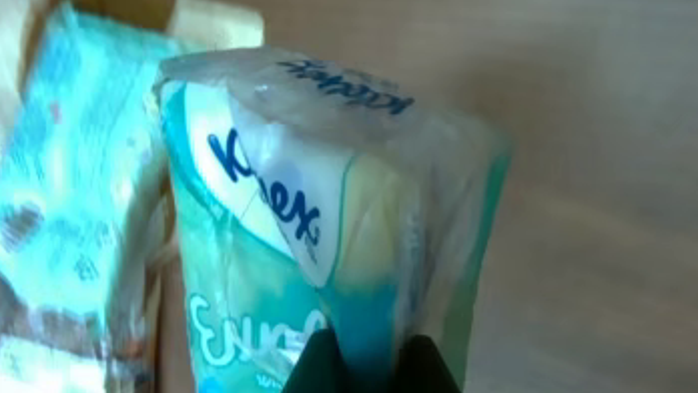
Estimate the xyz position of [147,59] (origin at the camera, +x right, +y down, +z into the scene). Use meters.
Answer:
(-0.083, -0.057, 0.270)

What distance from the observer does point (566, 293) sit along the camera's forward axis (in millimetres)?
265

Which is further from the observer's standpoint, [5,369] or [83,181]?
[5,369]

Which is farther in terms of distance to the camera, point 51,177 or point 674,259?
point 51,177

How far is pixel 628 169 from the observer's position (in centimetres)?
25.1

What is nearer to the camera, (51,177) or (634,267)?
(634,267)

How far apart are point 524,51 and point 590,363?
0.428 feet

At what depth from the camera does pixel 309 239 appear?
0.089 metres

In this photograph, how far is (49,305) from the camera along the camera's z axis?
0.297m

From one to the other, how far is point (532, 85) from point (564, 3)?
35 millimetres

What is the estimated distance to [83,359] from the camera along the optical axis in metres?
0.300

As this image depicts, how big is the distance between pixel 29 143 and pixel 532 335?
0.226m

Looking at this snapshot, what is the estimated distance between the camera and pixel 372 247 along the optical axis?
85 millimetres

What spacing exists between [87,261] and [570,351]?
20.1 cm

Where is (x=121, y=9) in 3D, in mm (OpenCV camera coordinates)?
(-105, -87, 301)

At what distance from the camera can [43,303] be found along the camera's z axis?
29.7cm

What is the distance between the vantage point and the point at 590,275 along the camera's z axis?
26.2cm

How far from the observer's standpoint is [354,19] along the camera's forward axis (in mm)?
274

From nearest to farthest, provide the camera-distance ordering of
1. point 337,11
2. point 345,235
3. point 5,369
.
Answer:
point 345,235
point 337,11
point 5,369

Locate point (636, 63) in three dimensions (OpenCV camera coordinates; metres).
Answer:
(0.113, -0.052, 0.243)

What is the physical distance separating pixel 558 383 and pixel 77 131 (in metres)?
0.224

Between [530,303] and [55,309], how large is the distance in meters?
0.205

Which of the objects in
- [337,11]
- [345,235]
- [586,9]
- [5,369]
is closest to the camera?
[345,235]
